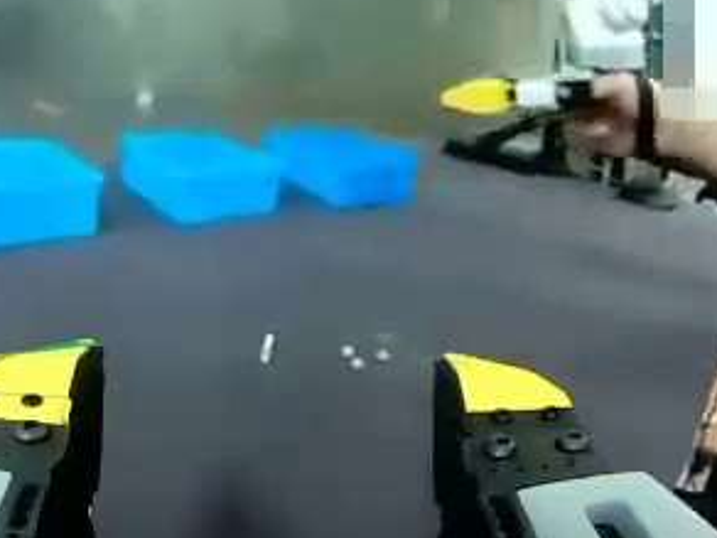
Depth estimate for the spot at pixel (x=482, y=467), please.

0.079m.

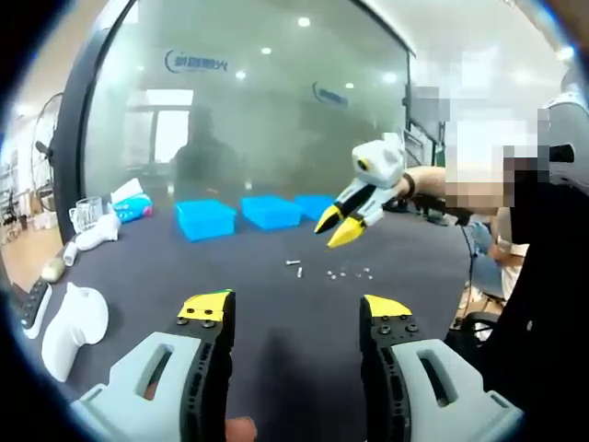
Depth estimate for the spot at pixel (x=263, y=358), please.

0.135m.

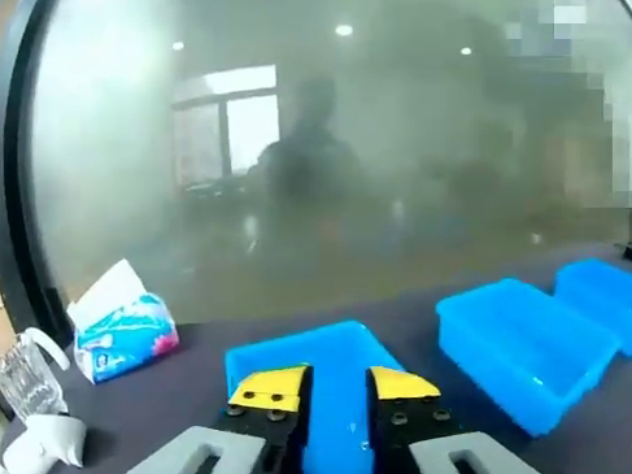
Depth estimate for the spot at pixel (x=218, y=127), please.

0.303m.

